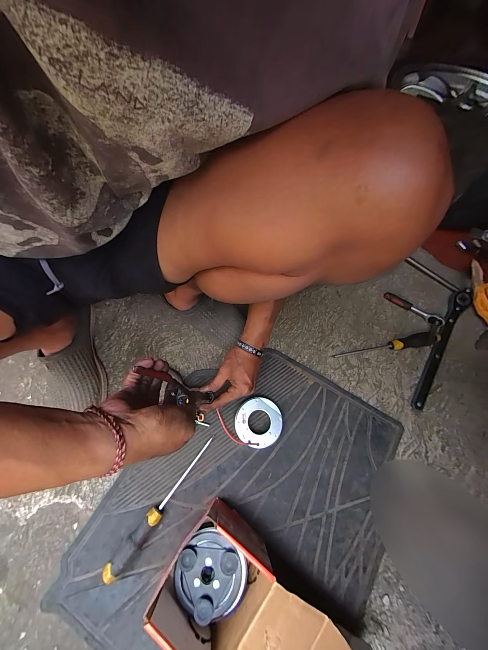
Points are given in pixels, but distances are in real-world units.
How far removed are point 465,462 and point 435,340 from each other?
0.249m

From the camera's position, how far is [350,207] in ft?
0.501

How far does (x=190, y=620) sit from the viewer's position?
37.2 cm

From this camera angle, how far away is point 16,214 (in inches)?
8.38

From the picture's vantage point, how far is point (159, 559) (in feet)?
1.404

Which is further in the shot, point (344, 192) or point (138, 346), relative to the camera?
point (138, 346)

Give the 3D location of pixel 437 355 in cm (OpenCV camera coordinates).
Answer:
(44.2, 7.0, 58.1)

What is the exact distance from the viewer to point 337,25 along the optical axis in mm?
150

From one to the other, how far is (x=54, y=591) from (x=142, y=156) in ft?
2.083

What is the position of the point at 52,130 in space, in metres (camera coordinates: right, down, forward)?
(-0.131, -0.134, 0.174)

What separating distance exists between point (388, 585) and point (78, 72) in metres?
0.718

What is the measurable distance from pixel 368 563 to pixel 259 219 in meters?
0.586

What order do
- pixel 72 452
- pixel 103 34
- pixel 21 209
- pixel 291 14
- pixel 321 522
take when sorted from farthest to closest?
1. pixel 321 522
2. pixel 21 209
3. pixel 72 452
4. pixel 291 14
5. pixel 103 34

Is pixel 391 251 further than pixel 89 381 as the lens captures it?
No

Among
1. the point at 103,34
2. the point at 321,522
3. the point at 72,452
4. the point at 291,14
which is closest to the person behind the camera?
the point at 103,34

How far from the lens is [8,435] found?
154 millimetres

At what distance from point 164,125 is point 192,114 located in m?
0.017

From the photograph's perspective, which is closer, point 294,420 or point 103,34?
point 103,34

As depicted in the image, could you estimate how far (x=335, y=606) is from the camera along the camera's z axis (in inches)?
16.15

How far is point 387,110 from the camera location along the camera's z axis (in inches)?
5.71

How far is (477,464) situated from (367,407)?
0.738ft

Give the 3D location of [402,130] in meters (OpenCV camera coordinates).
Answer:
(0.088, -0.108, 0.141)

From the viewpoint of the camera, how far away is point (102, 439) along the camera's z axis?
0.194 meters
